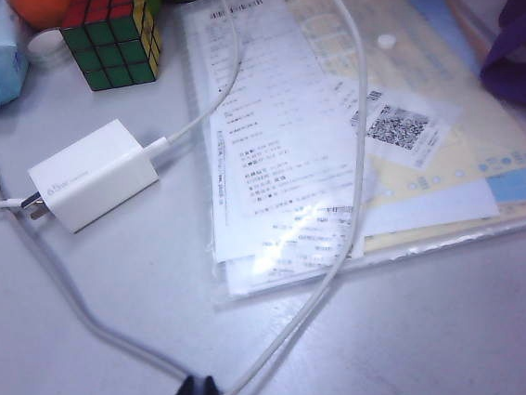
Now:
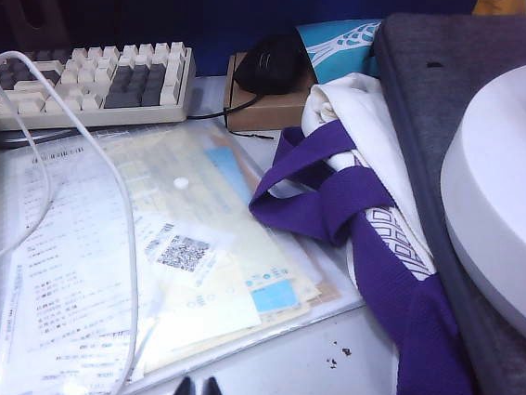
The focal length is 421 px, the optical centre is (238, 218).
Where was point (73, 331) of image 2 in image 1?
[286, 202]
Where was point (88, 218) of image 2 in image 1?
[282, 83]
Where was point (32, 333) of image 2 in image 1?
[246, 200]
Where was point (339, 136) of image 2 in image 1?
out of view
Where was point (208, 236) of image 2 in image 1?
[425, 108]
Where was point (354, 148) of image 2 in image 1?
out of view
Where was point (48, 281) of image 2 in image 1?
[252, 149]
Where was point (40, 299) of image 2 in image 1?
[247, 167]
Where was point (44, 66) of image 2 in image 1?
out of view
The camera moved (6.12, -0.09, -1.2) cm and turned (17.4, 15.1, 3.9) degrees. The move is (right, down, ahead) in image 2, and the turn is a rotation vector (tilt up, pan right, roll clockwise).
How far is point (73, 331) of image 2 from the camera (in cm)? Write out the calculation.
In image 1: (286, 202)
Lens distortion: small
Corrected for the turn = (286, 202) rotated by (-17.4, -15.1, -3.9) degrees = (177, 334)
Parallax in x = 177 − 73 = 104 px
Pixels from centre = 177 − 238 = -61 px
Depth = (focal length × move right − pixels from centre × move ahead) ÷ parallax = (421 × 6.12 − (-61) × (-1.2)) ÷ 104 = (2576.52 − 73.2) ÷ 104 = 2503.32 ÷ 104 = 24.1 cm
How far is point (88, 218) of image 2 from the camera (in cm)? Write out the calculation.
In image 1: (282, 83)
Lens distortion: small
Corrected for the turn = (282, 83) rotated by (-17.4, -15.1, -3.9) degrees = (165, 216)
Parallax in x = 165 − 88 = 77 px
Pixels from centre = 165 − 238 = -73 px
Depth = (focal length × move right − pixels from centre × move ahead) ÷ parallax = (421 × 6.12 − (-73) × (-1.2)) ÷ 77 = (2576.52 − 87.6) ÷ 77 = 2488.92 ÷ 77 = 32.3 cm
